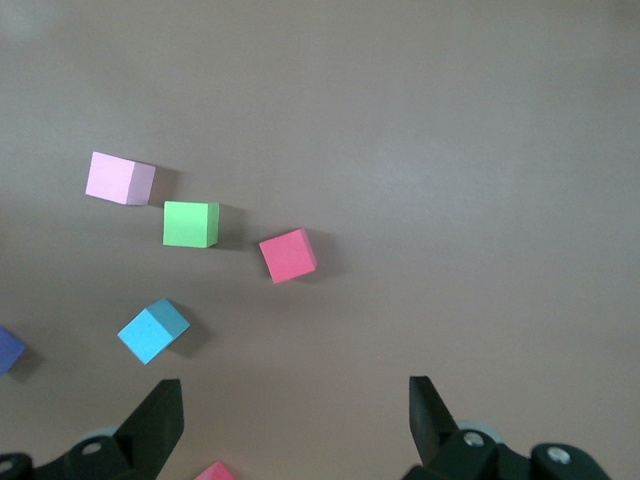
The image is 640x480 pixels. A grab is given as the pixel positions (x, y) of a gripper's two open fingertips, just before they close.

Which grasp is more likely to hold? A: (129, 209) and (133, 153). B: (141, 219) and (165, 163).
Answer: A

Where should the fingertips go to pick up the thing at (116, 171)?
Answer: [[114, 204], [131, 154]]

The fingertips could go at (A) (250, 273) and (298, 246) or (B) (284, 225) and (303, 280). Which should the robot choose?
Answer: B

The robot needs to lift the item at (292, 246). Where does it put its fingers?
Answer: [[264, 263], [317, 244]]

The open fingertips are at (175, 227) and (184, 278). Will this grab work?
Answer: No

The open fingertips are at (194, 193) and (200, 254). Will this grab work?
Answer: Yes

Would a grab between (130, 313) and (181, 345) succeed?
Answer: Yes

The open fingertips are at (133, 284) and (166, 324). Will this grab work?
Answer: No

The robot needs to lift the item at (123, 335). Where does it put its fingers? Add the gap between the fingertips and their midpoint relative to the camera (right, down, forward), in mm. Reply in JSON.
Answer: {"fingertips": [[135, 308], [175, 351]], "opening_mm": 86, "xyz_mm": [-246, 131, 570]}

